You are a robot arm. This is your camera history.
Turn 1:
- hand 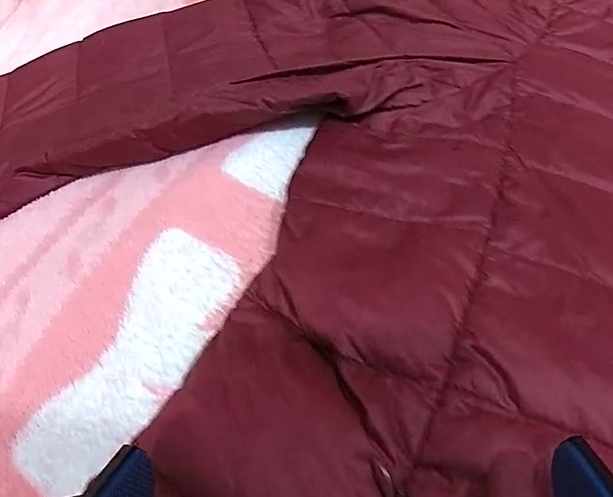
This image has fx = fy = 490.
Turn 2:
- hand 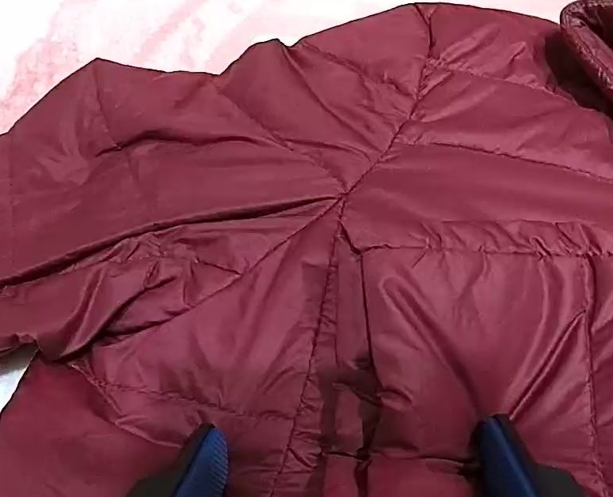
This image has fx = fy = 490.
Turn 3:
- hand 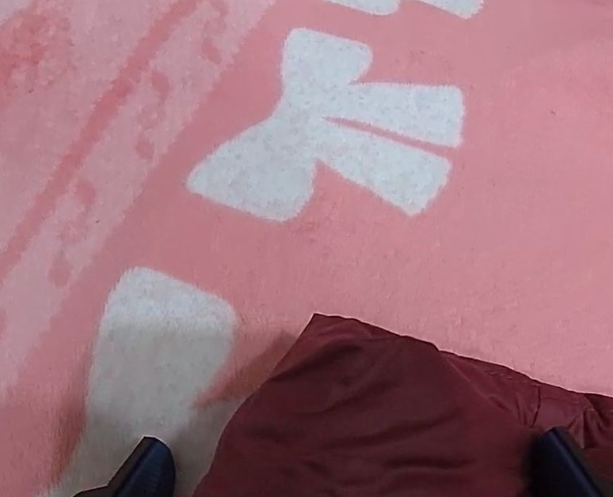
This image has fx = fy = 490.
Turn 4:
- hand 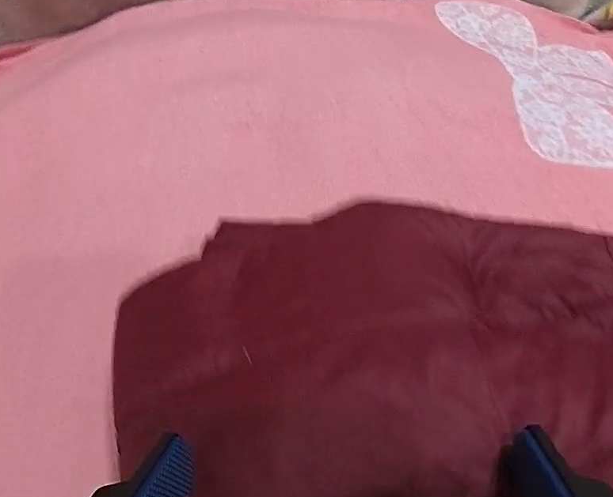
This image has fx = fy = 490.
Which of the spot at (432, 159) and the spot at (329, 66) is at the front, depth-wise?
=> The spot at (432, 159) is closer.
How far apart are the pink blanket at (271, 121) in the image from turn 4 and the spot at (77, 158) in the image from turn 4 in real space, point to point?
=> I get 14.0 centimetres.
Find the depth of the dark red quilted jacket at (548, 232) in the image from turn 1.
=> Close to 16.5 centimetres.
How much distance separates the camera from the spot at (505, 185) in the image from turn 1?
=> 18.2 centimetres or so.
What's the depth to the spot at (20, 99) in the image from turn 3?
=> It's about 17.9 centimetres away.
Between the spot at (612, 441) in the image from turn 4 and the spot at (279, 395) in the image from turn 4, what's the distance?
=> ~9.4 centimetres
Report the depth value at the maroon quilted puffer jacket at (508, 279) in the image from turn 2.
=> It's roughly 13.1 centimetres from the lens.
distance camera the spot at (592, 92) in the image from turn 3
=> Looks like 21.2 centimetres.
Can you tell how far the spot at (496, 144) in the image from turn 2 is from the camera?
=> 17.1 centimetres from the camera.
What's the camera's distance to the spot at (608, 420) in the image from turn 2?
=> It's roughly 9.7 centimetres from the lens.
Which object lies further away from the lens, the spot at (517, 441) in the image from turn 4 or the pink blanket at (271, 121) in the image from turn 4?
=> The pink blanket at (271, 121) in the image from turn 4 is deeper.
